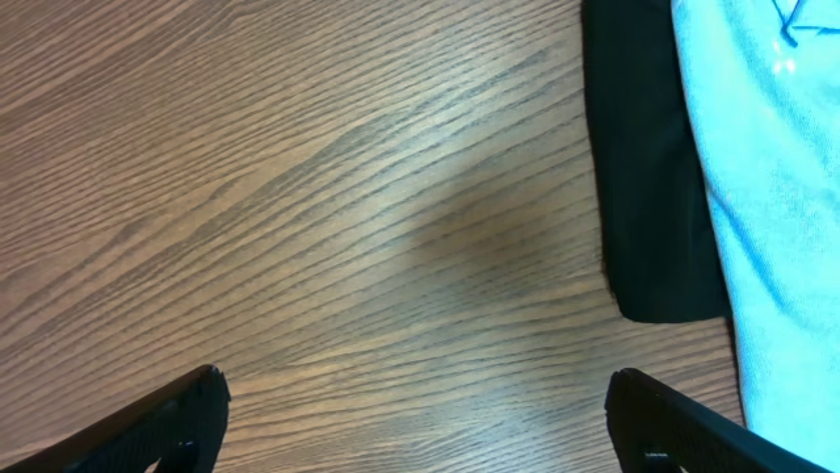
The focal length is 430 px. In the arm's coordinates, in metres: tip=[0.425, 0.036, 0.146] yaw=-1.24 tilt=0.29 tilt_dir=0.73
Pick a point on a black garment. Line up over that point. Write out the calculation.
Black garment: pixel (660, 250)
Where the gripper would land: (447, 252)
Offset right in the image: about 0.111 m
Offset up in the image: about 0.007 m
Image right, in the arm's axes = (cos(yaw), sin(yaw)) = (cos(-1.24), sin(-1.24)) = (0.325, -0.946)
Image up, in the arm's axes = (-sin(yaw), cos(yaw)) = (0.946, 0.325)
Move = offset right * image right + offset up * image up = 0.111 * (0.325, -0.946) + 0.007 * (0.946, 0.325) = (0.043, -0.103) m
New position = tip + move = (0.425, 0.036) + (0.043, -0.103) = (0.468, -0.067) m
Length of the move = sqrt(0.043^2 + (-0.103)^2) = 0.112 m
Lined up before moving (within 0.02 m)? 0.112 >= 0.02, so no
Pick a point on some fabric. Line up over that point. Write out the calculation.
Fabric: pixel (759, 45)
Where the gripper would land: (447, 252)
Offset right in the image: about 0.146 m
Offset up in the image: about 0.106 m
Image right, in the arm's axes = (cos(yaw), sin(yaw)) = (cos(-1.24), sin(-1.24)) = (0.325, -0.946)
Image up, in the arm's axes = (-sin(yaw), cos(yaw)) = (0.946, 0.325)
Move = offset right * image right + offset up * image up = 0.146 * (0.325, -0.946) + 0.106 * (0.946, 0.325) = (0.148, -0.104) m
New position = tip + move = (0.425, 0.036) + (0.148, -0.104) = (0.573, -0.068) m
Length of the move = sqrt(0.148^2 + (-0.104)^2) = 0.181 m
Lined up before moving (within 0.02 m)? 0.181 >= 0.02, so no
